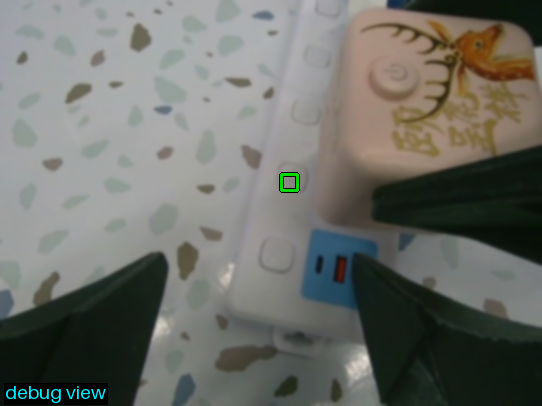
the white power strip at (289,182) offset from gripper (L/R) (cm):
1.5 to the right
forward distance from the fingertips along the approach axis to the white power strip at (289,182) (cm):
4.2
